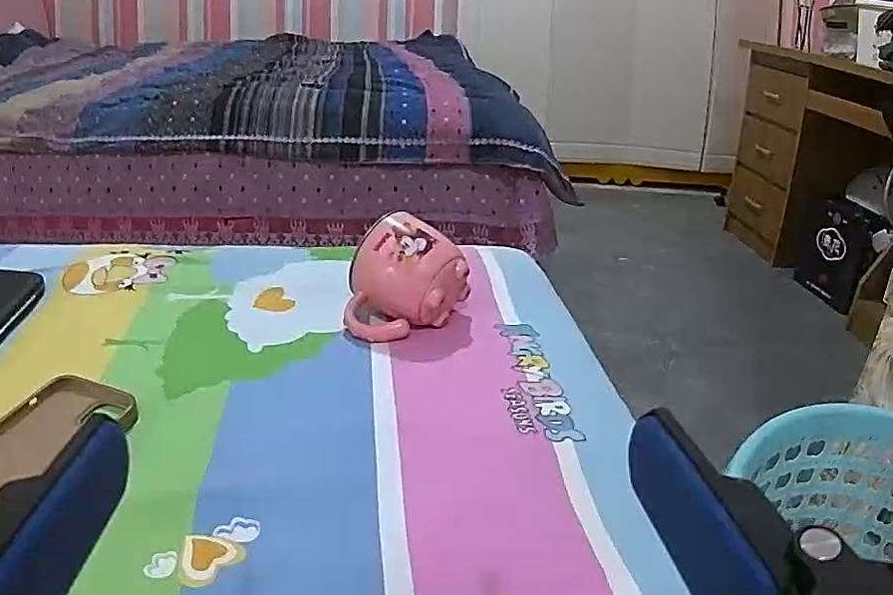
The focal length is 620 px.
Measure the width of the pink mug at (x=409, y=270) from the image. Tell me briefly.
Looks like 0.091 meters.

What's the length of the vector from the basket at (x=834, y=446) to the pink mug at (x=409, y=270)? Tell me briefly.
Approximately 0.348 meters.

